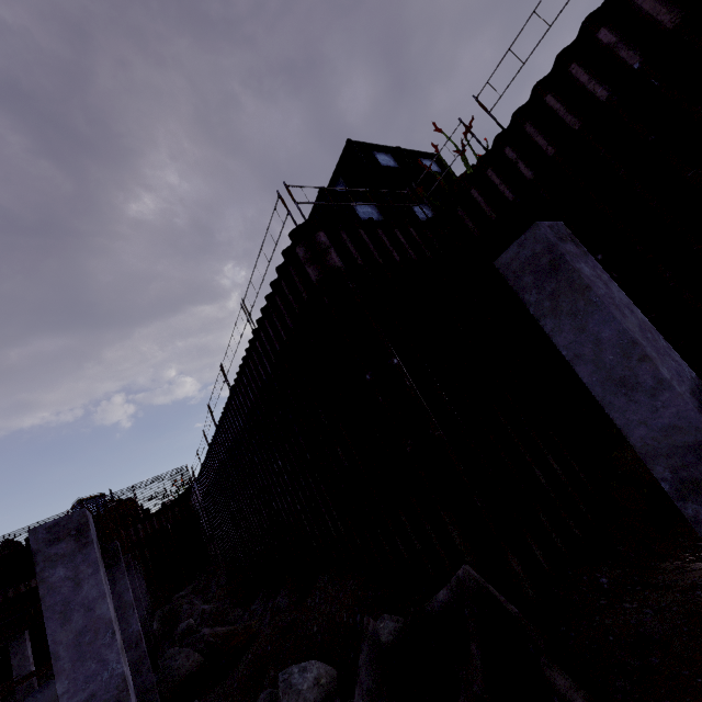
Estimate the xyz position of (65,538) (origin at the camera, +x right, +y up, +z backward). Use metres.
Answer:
(-3.74, -2.45, -4.60)

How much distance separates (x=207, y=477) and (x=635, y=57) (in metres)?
22.3

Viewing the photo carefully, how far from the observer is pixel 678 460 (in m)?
3.10

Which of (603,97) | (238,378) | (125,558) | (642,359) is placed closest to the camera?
(642,359)

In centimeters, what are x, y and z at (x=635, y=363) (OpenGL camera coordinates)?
(259, -11, -319)

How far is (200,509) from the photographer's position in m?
24.9

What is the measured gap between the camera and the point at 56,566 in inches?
175

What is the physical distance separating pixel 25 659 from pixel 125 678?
20668 millimetres

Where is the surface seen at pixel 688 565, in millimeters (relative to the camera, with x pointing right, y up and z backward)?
(4527, -2878, -4711)

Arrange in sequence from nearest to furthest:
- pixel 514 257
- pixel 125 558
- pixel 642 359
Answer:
pixel 642 359 → pixel 514 257 → pixel 125 558

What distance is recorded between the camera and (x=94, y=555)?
463cm

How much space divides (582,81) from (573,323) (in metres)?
5.18

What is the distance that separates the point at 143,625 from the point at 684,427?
1554 cm

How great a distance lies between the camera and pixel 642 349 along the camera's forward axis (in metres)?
3.13

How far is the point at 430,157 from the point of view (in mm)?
14352

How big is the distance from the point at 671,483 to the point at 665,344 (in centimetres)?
128

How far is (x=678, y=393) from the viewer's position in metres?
3.00

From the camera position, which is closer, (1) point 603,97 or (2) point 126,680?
(2) point 126,680

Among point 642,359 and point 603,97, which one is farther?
point 603,97

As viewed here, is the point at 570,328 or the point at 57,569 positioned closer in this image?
the point at 570,328

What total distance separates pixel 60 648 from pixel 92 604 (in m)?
0.45

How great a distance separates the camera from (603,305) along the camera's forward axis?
10.8 feet

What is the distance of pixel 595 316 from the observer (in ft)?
11.0
